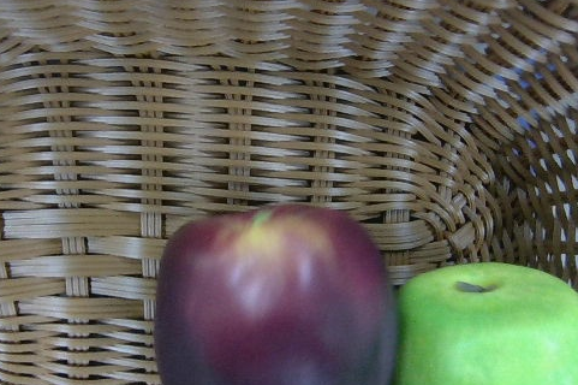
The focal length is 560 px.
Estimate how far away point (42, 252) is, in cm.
22.2
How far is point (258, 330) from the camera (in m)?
0.16
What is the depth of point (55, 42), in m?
0.21
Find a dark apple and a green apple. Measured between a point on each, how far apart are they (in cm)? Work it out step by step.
Dark apple: at (276, 311), depth ≈ 16.4 cm
Green apple: at (499, 331), depth ≈ 17.4 cm
Difference in the image plane ≈ 7.1 cm
Depth difference = 17.4 − 16.4 = 1.0 cm
Total distance = √(difference in the image plane² + depth difference²) = √(7.1² + 1.0²) = 7.2 cm
